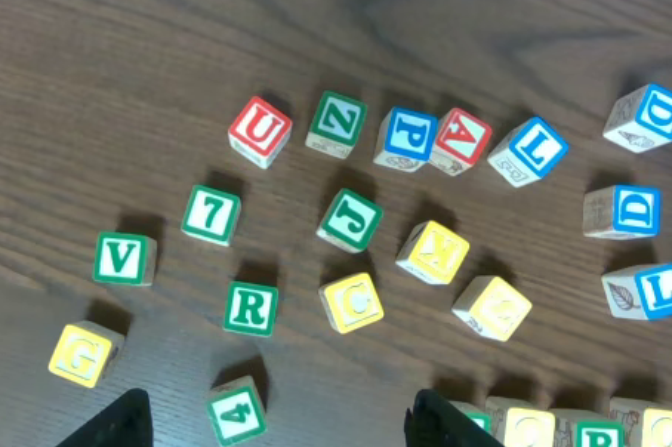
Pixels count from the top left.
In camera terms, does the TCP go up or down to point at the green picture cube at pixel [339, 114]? up
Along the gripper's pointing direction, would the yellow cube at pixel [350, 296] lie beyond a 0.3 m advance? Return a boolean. false
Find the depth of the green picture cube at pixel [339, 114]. around 0.302 m
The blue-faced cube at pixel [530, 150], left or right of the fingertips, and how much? right by 0.162 m
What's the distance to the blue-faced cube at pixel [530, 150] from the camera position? around 0.305 m
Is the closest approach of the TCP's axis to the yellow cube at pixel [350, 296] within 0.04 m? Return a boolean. false
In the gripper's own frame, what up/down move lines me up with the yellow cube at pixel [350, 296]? down by 0.084 m
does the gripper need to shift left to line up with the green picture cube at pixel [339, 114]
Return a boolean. false
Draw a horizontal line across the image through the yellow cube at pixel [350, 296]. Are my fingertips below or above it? below
